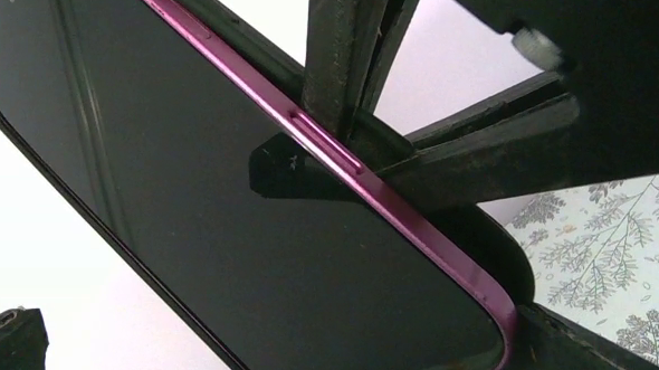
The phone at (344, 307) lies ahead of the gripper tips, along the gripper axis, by 9 millimeters.
